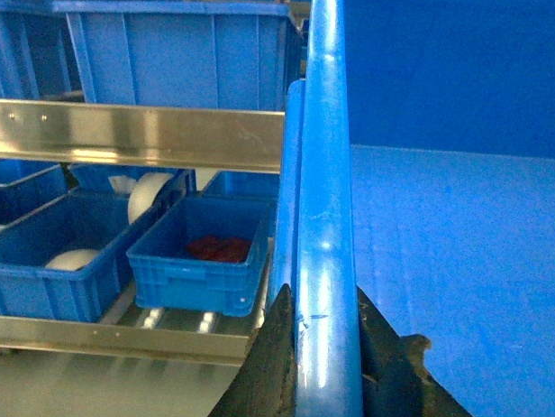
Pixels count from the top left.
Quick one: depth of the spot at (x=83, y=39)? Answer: Looks like 586 millimetres.
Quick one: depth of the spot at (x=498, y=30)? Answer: Looks like 222 millimetres.
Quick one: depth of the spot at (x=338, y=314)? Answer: Looks like 82 millimetres.
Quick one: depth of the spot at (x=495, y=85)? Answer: Looks like 259 millimetres.
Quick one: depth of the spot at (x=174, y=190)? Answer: Looks like 1344 millimetres.
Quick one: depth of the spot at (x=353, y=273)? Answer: Looks like 92 millimetres.
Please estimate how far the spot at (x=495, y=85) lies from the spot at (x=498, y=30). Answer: Somewhere around 48 millimetres.
